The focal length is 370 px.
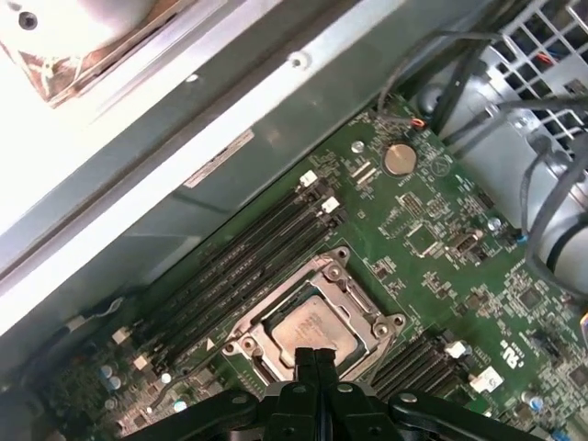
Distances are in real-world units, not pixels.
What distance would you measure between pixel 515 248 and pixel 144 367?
24.4 cm

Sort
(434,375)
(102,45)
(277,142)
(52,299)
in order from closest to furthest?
(52,299) → (277,142) → (434,375) → (102,45)

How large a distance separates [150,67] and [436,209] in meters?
0.224

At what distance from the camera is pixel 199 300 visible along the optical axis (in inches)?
9.16

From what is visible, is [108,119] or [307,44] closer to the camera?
[307,44]

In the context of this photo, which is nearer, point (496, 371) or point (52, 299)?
point (52, 299)

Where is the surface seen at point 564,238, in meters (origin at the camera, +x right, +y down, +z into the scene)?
(0.180, 0.009, 0.237)

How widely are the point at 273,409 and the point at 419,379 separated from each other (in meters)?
0.152

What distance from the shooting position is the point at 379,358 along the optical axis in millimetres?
230

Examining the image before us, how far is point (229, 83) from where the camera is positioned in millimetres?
87

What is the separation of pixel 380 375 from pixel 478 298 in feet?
0.259

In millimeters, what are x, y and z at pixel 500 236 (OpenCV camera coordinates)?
(134, 8, 234)

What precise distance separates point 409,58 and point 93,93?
219 mm

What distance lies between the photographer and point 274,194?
9.18 inches

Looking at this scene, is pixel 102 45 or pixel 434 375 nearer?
pixel 434 375

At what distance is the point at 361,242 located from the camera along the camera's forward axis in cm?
23.4

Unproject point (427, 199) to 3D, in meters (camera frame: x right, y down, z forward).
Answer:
(0.088, -0.016, 0.235)

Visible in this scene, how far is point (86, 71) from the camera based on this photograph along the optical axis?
0.832 ft

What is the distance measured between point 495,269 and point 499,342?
46mm

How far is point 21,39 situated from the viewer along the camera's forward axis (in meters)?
0.237

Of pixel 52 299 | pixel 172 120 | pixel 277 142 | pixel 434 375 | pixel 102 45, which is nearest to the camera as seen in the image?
pixel 172 120

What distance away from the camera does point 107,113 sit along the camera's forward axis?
0.263m

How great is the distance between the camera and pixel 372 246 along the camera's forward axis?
23.4 cm
